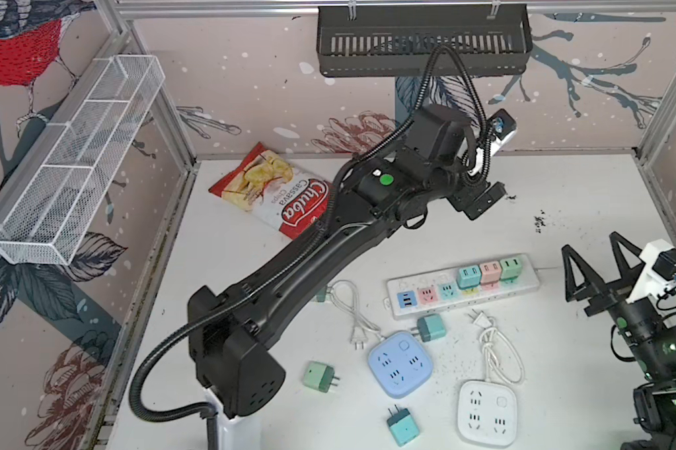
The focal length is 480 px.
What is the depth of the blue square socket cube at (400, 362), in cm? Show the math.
Real size ≈ 11.0 cm
Edges: (385, 335), (415, 390)
Apparent size = √((415 − 385)² + (390 − 335)²) = 63 px
Depth = focal length × real size / apparent size = 480 × 11.0 / 63 = 83.8 cm
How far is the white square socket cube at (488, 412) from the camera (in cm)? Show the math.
Real size ≈ 10.3 cm
Edges: (457, 412), (519, 412)
Apparent size = 519 − 457 = 62 px
Depth = focal length × real size / apparent size = 480 × 10.3 / 62 = 79.7 cm
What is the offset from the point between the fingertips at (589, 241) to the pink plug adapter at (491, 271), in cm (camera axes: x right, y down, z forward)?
-10.6, 7.9, 20.9
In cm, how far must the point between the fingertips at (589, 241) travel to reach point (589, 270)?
8.2
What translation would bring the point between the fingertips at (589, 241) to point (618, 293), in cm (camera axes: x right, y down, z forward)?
0.3, 6.2, -8.4
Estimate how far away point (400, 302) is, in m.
0.935
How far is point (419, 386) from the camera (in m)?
0.850
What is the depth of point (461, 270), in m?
0.933
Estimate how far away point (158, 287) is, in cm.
100.6
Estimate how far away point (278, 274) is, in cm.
47.5
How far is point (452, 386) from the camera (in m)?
0.861
